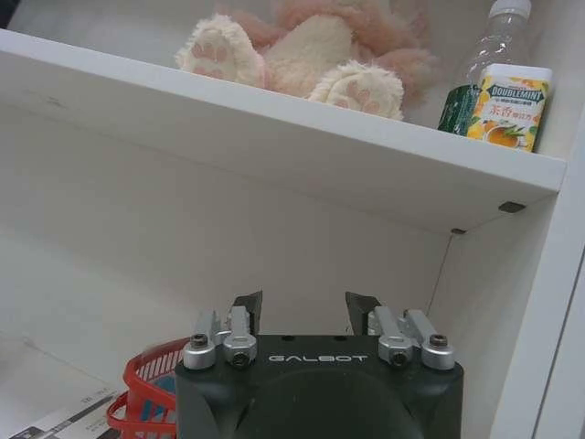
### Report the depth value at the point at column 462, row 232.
36.2 cm.

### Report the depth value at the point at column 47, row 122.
55.6 cm.

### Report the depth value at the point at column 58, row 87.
33.5 cm.

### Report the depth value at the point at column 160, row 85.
24.4 cm.

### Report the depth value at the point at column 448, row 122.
30.0 cm.

